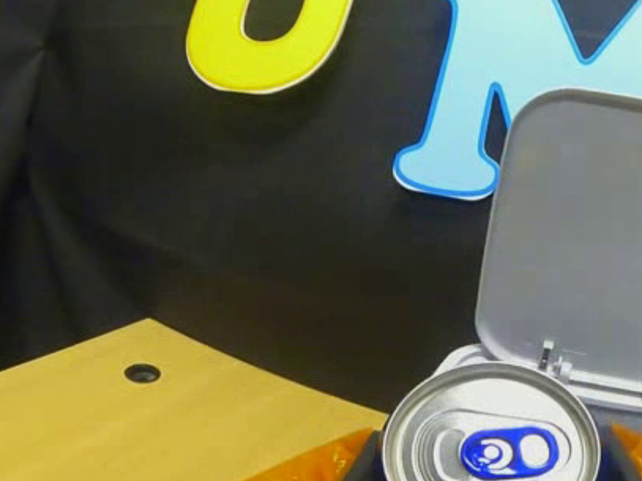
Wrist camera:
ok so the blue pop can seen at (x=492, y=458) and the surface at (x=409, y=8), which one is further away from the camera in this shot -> My answer is the surface at (x=409, y=8).
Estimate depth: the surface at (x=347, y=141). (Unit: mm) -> 566 millimetres, roughly.
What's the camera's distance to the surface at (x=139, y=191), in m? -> Roughly 0.77 metres from the viewpoint.
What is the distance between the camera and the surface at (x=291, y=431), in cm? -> 58 centimetres from the camera.
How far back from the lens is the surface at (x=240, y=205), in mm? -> The depth is 665 millimetres.
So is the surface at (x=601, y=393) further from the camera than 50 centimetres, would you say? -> Nope
